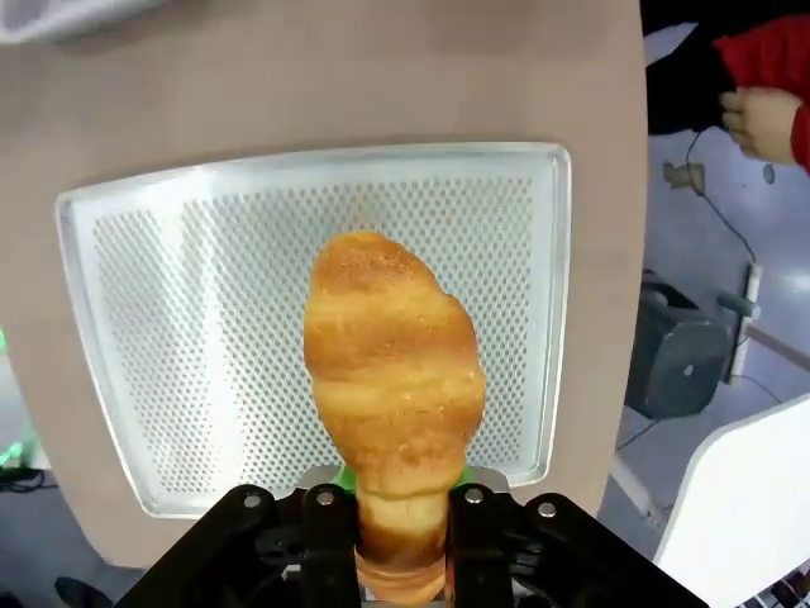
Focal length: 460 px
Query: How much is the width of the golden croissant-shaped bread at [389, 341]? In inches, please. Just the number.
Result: 1.7
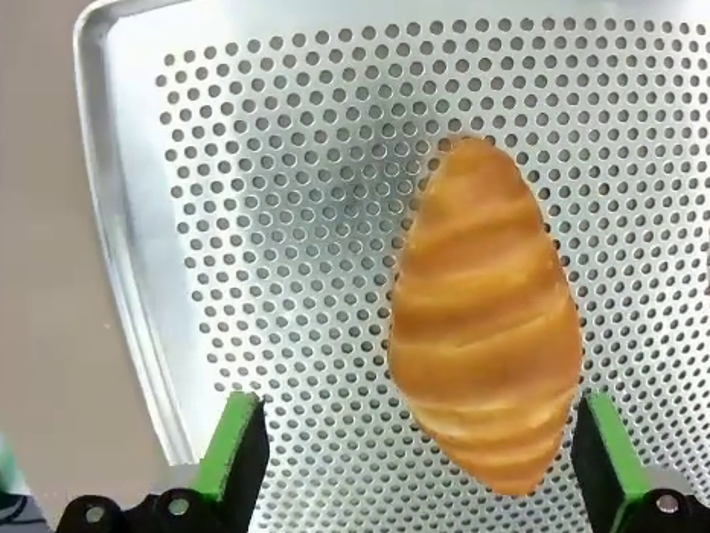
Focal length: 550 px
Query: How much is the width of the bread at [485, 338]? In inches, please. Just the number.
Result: 2.5
